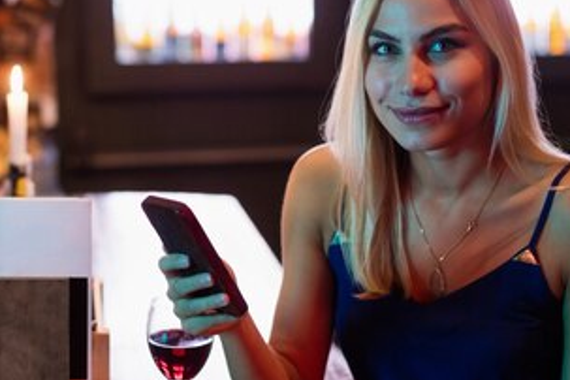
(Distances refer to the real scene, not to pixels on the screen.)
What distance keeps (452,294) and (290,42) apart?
3029 millimetres

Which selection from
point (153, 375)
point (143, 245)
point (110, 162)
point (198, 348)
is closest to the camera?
point (198, 348)

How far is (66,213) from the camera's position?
2118 millimetres

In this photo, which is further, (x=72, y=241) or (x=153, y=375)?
(x=153, y=375)

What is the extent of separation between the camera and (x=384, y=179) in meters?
2.37

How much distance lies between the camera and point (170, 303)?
6.73ft

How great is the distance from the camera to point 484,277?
2267mm

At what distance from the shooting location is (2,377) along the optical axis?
6.81 feet

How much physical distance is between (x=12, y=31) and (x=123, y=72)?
1.64ft

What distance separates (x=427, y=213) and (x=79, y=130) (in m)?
2.92

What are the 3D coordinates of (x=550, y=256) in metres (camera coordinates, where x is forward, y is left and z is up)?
(2.25, -0.37, -0.09)

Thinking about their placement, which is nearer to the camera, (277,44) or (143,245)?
(143,245)

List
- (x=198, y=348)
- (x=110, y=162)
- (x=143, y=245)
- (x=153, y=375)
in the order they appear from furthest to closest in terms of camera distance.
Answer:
(x=110, y=162), (x=143, y=245), (x=153, y=375), (x=198, y=348)

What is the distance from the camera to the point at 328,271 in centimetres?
242

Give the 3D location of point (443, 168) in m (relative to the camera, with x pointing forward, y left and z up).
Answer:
(2.36, -0.23, 0.03)

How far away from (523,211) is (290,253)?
0.37 meters

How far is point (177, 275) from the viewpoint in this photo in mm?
1991

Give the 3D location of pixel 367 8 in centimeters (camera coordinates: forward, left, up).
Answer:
(228, -12, 26)

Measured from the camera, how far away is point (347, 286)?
235 cm

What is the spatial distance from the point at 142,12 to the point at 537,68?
1278 millimetres

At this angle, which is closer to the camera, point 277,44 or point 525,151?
point 525,151

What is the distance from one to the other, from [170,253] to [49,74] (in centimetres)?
532

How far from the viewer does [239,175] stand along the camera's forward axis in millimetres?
5262
